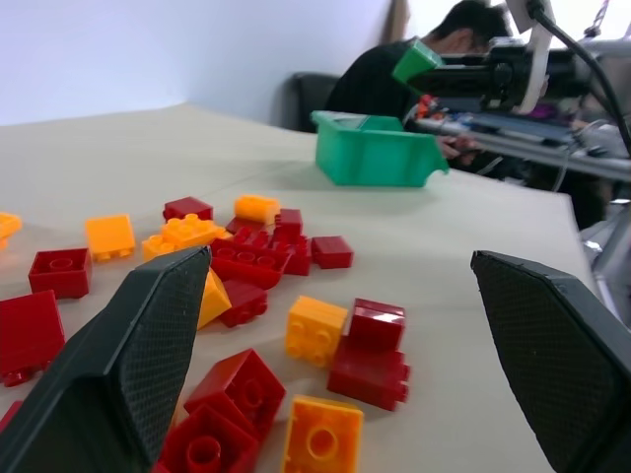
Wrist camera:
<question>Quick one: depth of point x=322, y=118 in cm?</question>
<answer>About 52.6 cm</answer>
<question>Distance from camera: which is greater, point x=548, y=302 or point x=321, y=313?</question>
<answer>Point x=321, y=313</answer>
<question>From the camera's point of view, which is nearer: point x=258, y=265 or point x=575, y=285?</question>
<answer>Point x=575, y=285</answer>
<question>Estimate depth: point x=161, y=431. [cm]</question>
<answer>About 7.1 cm</answer>
